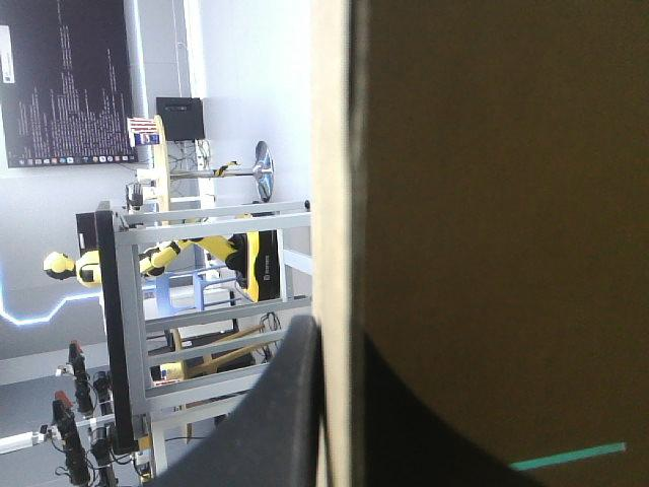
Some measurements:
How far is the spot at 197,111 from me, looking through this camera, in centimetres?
Maybe 481 centimetres.

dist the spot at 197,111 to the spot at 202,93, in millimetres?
Around 214 millimetres, point to point.

